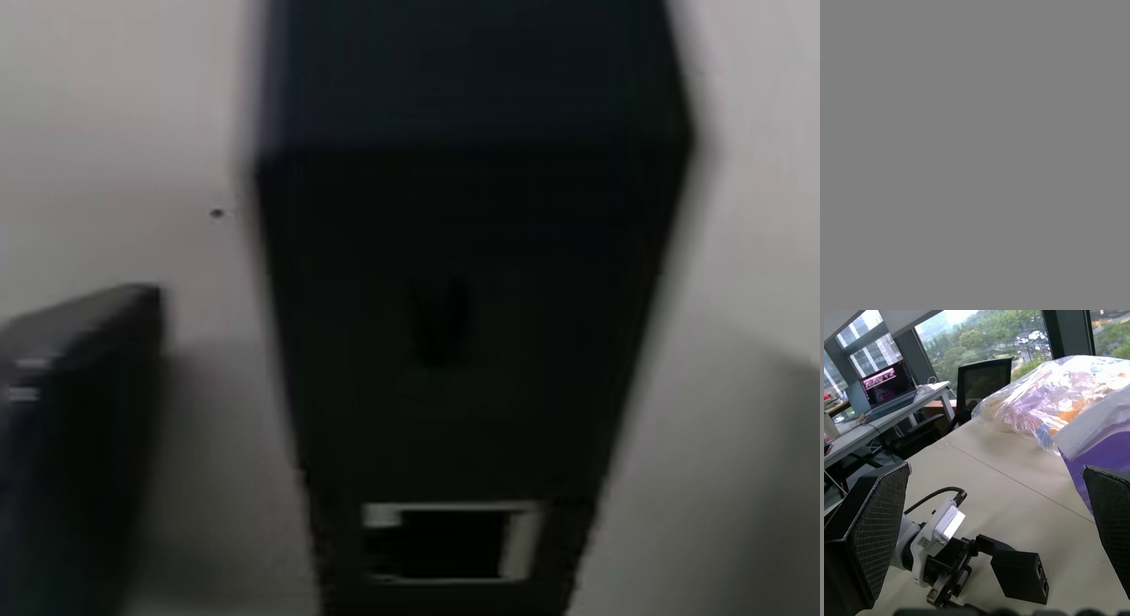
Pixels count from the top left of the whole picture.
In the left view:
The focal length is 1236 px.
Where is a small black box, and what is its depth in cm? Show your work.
Location: (455, 152)
Opposite edges: (254, 104), (689, 104)
Apparent size = 689 - 254 = 435 px
Actual size: about 2.0 cm
Distance = focal length * actual size / apparent size = 1236 * 2.0 / 435 = 5.7 cm
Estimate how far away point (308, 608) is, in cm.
9.4
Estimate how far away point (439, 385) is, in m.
0.07
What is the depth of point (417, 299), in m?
0.06
